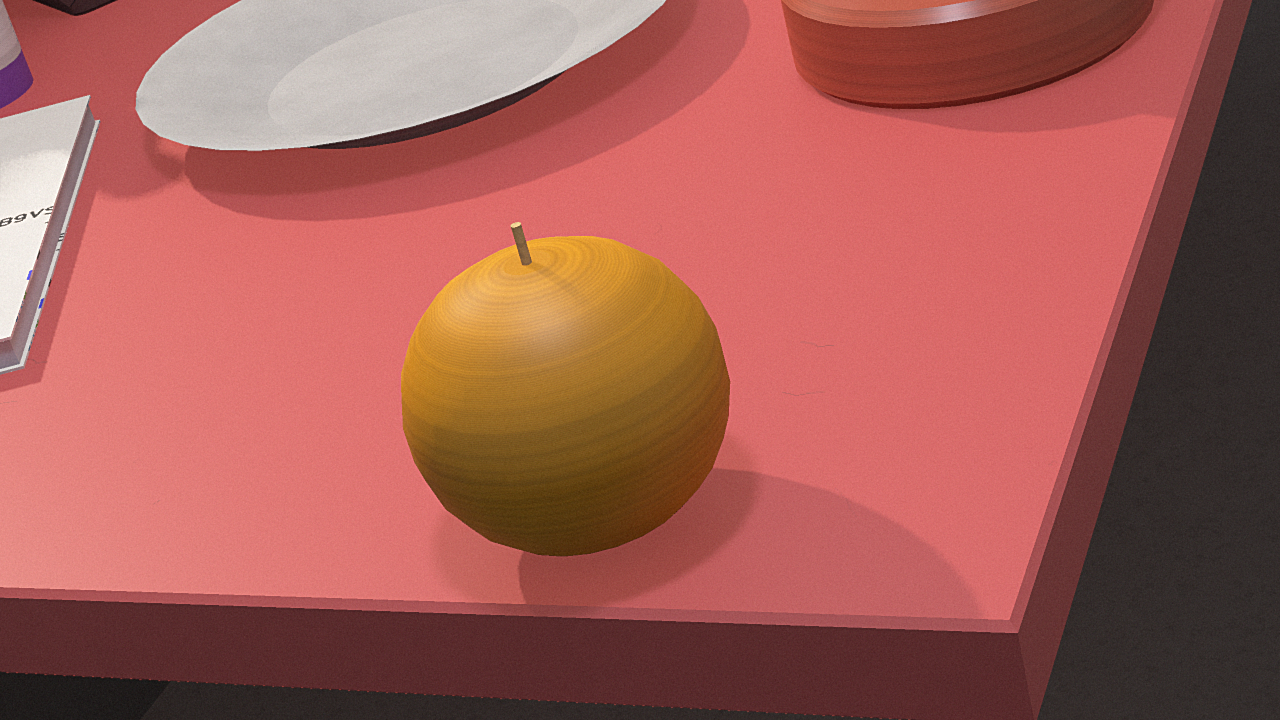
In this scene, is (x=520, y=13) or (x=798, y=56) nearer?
(x=798, y=56)

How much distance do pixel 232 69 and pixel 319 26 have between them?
0.156 feet

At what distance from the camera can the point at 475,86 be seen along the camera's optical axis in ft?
2.666

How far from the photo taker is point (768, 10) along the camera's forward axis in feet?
2.693

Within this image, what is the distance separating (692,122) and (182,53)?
24.4cm

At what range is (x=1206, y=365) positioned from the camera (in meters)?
1.662

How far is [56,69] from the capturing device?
3.160 feet

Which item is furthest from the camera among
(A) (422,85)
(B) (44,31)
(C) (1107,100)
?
(B) (44,31)

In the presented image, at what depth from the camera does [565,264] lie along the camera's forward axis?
50.6cm

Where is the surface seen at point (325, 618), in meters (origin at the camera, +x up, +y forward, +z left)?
(-0.065, 0.543, 0.079)

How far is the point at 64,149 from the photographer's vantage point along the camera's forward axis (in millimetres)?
834

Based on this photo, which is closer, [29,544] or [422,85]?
[29,544]

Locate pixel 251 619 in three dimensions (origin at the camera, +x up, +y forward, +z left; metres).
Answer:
(-0.066, 0.553, 0.099)

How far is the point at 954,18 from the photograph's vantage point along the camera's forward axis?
688mm

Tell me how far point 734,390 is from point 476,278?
0.327 feet

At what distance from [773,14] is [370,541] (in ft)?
1.093

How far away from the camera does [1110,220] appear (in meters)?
0.616

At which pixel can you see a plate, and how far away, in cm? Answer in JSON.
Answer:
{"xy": [366, 67], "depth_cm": 85.9}
